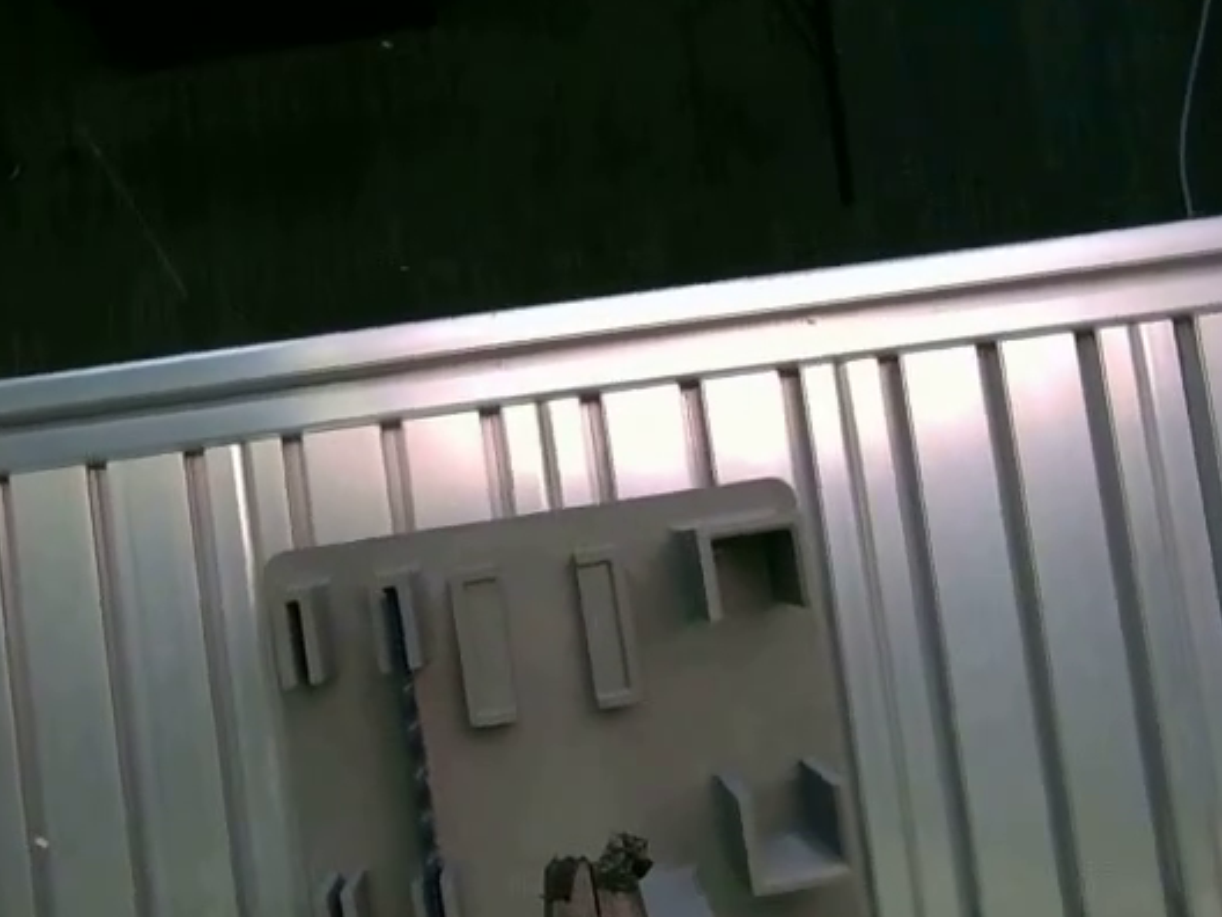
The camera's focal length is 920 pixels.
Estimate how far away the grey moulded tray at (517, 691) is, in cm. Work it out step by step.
Actual size ≈ 21.2 cm
Opposite edges: (294, 806), (843, 723)
Size in pixels = √((843 − 294)² + (806 − 723)²) = 555 px
Distance = focal length × actual size / size in pixels = 920 × 21.2 / 555 = 35.1 cm
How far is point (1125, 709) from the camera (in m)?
0.356
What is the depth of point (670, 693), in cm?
35.1
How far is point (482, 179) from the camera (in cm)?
116.2
